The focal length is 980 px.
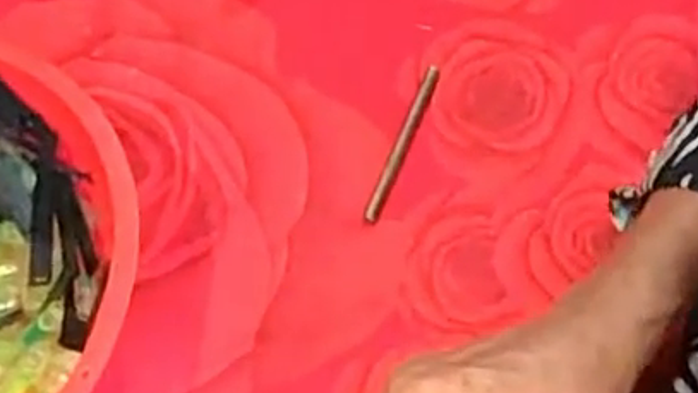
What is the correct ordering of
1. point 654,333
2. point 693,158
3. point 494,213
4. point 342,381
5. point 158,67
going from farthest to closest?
point 158,67 → point 494,213 → point 342,381 → point 693,158 → point 654,333

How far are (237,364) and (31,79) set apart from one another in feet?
0.527

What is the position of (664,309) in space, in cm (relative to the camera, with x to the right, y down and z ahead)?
(11.2, 4.0, 34.3)

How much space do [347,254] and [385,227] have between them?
0.96 inches

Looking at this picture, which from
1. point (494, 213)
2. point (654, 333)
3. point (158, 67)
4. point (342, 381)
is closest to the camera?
point (654, 333)

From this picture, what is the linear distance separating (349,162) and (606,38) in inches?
6.39

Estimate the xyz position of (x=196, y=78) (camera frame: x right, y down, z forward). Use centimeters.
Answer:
(-8.3, -6.5, 53.8)

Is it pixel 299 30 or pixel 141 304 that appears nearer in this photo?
pixel 141 304

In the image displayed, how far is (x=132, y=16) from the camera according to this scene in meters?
0.557

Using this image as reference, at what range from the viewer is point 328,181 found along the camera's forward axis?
0.498 m

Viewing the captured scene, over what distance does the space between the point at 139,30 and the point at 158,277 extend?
163mm

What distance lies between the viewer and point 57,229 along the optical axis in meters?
0.443

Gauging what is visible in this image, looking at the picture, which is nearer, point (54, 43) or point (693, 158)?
point (693, 158)

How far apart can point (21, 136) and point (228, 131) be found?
10.6 centimetres

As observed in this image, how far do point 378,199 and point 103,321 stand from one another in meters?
0.157

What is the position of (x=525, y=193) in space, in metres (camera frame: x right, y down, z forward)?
(0.090, -0.002, 0.492)

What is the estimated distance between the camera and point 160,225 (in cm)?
48.1

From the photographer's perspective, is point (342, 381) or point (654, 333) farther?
point (342, 381)

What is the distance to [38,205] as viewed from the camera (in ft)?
1.466

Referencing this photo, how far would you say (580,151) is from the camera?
1.652ft

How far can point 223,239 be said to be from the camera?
1.549 feet

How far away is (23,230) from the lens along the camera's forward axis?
44.3 cm

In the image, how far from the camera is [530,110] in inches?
20.39
